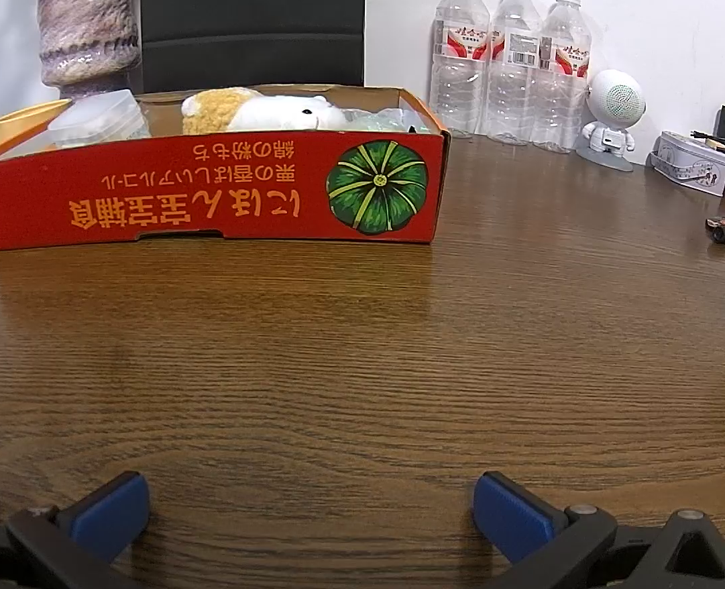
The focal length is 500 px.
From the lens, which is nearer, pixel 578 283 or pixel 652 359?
pixel 652 359

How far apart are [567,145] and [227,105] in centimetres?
49.6

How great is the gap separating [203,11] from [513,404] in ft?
1.688

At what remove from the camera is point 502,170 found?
49.8 cm

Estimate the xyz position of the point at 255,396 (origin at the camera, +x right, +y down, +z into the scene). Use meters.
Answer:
(-0.042, 0.040, 0.188)

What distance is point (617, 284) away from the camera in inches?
11.69

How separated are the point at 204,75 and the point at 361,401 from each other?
0.470m

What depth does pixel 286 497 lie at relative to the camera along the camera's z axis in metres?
0.148

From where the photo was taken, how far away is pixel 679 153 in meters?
0.582

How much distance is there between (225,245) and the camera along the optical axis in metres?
0.302

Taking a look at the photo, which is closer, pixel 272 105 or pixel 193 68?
pixel 272 105

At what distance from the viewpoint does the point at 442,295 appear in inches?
10.39

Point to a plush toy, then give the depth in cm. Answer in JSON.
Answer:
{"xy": [273, 112], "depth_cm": 32.3}

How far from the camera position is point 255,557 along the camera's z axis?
0.128 meters

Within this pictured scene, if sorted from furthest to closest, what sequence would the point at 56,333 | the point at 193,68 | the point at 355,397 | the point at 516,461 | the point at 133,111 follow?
the point at 193,68, the point at 133,111, the point at 56,333, the point at 355,397, the point at 516,461

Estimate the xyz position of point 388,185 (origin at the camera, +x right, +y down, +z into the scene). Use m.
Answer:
(0.016, -0.065, 0.291)

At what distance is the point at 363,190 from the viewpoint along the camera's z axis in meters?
0.292
